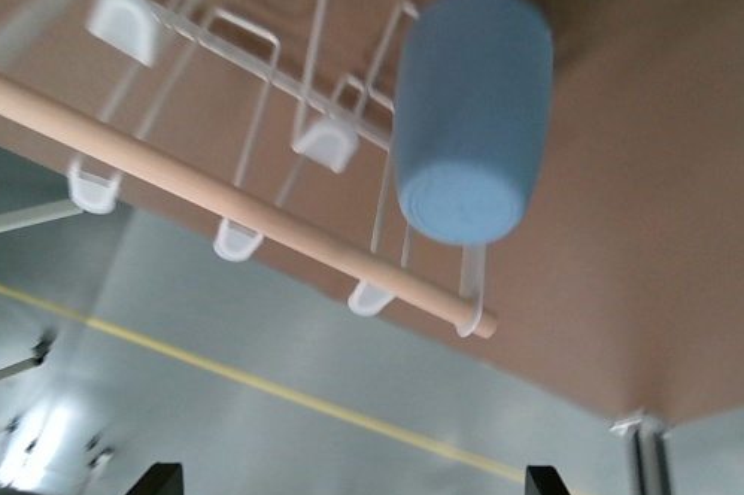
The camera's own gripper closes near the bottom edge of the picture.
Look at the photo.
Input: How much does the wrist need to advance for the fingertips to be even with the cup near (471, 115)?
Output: Roughly 9.3 cm.
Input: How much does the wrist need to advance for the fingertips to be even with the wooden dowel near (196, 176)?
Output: Roughly 7.3 cm.
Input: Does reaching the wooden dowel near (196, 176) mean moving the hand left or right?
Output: The wooden dowel near (196, 176)? left.
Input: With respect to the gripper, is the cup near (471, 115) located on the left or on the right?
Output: Looks like right.
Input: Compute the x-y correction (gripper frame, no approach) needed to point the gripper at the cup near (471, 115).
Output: You'd move 4.3 cm to the right and 11.5 cm up.
